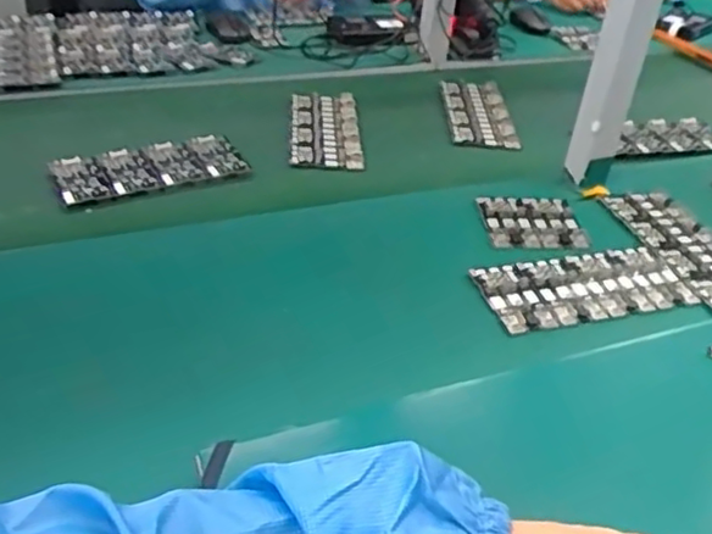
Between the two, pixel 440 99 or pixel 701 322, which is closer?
pixel 701 322

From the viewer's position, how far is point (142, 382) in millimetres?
780

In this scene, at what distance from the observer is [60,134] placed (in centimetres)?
94.0

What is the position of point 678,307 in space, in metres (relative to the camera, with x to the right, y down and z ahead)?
(0.329, 0.042, 0.750)

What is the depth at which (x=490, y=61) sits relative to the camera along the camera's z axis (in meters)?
1.294

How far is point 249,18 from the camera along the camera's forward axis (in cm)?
137.4

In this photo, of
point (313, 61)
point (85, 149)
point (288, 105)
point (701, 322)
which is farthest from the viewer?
point (313, 61)

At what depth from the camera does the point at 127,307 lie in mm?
761

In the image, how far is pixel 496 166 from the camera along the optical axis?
0.987 m

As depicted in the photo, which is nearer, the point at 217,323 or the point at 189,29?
the point at 217,323

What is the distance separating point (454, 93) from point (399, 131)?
6.36 inches

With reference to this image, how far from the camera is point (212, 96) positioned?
112.8cm

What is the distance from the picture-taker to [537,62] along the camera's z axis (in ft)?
4.362

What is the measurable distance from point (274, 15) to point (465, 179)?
601 millimetres

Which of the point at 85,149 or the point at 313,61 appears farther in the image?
the point at 313,61

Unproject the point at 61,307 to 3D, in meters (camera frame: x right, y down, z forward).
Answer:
(-0.303, 0.042, 0.758)

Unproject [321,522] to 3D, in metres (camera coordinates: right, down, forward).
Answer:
(-0.019, 0.142, 0.409)

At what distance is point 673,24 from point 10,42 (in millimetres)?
1251

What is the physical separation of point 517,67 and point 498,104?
0.590 feet

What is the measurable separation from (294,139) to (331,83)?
24.2 cm

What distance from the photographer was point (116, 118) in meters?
1.028

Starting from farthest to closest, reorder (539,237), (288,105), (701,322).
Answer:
(288,105), (539,237), (701,322)

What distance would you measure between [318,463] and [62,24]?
1.094m
